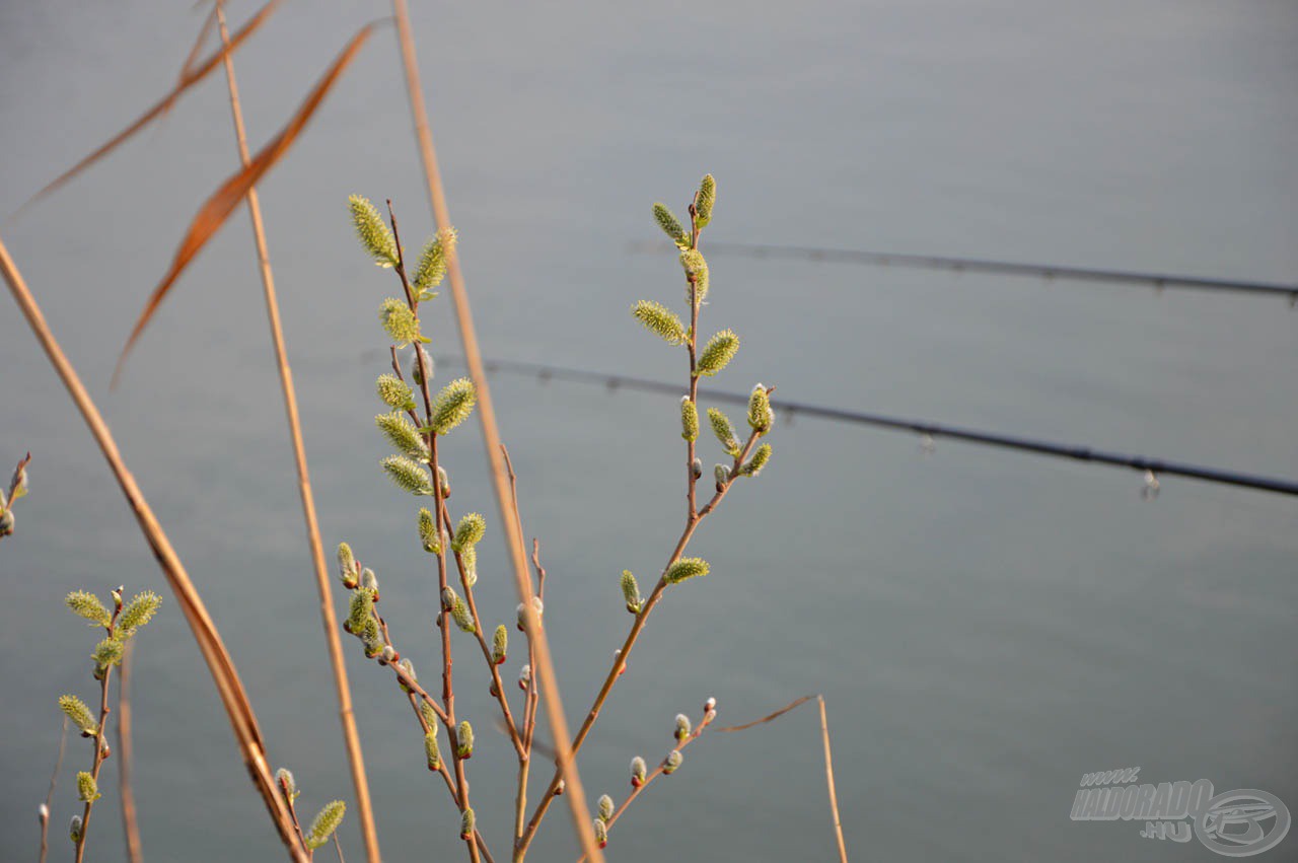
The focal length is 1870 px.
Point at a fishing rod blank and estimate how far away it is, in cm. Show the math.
Position in the image: (1000, 269)
Edges: (636, 242), (1296, 290)
Apparent span = √((1296 - 636)² + (290 - 242)²) = 662 px
Real span ≈ 130.0 cm
Depth = focal length · real span / apparent span = 1870 · 130.0 / 662 = 367.2 cm
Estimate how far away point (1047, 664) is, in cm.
278.6
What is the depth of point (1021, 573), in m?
2.954
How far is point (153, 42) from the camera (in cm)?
447.7
